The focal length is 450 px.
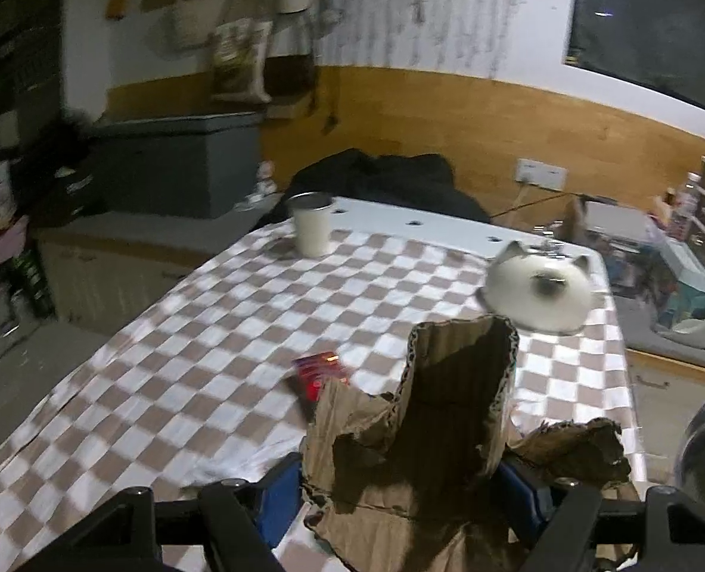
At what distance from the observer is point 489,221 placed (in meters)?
1.34

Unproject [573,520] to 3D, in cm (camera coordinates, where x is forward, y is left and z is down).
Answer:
(7.2, -4.4, 4.6)

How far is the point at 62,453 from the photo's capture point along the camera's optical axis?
1.301ft

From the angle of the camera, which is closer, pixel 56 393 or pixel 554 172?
pixel 56 393

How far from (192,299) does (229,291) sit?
0.202ft

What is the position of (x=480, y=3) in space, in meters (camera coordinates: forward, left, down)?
(1.283, -0.401, -1.012)

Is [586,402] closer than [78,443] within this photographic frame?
No

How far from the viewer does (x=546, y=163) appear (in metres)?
1.44

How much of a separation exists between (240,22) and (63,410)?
1.64 m

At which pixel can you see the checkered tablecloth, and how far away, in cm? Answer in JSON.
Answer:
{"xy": [164, 365], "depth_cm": 54.0}

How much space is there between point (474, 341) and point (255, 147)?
69.03 inches

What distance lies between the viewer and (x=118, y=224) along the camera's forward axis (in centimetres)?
162.4

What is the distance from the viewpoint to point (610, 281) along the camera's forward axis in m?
1.17

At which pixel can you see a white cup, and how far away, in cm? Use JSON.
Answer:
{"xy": [313, 222], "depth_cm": 77.9}

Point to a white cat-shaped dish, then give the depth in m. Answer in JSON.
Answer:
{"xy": [539, 294], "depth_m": 0.606}

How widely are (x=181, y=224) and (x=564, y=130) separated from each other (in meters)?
1.40

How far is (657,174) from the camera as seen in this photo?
128.0cm

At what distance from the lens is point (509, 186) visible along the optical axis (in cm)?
151.8

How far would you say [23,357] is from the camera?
171.8 centimetres

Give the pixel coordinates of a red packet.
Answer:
(320,374)
